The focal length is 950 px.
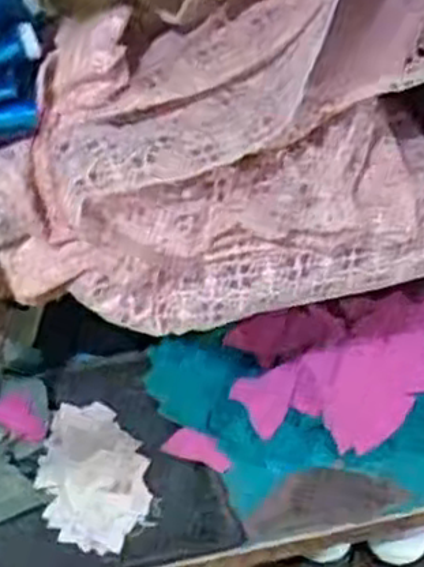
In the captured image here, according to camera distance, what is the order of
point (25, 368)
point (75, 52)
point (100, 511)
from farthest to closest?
point (25, 368) > point (100, 511) > point (75, 52)

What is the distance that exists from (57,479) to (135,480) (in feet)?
0.23

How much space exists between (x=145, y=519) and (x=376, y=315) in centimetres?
32.2

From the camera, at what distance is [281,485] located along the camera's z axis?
877 mm

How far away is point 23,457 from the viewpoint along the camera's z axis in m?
0.86

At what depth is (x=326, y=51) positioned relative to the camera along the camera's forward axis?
1.991 ft

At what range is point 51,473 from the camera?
84.5 centimetres

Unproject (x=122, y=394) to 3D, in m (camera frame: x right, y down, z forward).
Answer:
(-0.088, 0.109, 0.931)

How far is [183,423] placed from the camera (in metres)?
0.90

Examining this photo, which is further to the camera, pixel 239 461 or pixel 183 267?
pixel 239 461

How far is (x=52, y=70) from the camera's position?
63.0 cm

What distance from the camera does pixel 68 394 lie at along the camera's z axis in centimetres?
92.0

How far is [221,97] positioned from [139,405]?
369 millimetres

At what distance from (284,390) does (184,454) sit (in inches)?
4.75

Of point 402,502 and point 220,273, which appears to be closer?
point 220,273

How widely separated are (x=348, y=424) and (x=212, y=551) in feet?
0.63

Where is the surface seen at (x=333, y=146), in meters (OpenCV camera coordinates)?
(0.081, -0.090, 0.664)

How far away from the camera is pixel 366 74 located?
63.8cm

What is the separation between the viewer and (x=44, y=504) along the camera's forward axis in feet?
2.69

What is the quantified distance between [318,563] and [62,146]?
0.58 m

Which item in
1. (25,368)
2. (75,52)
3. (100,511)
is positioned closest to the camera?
(75,52)

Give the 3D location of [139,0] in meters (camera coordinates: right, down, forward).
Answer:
(-0.048, -0.184, 0.655)
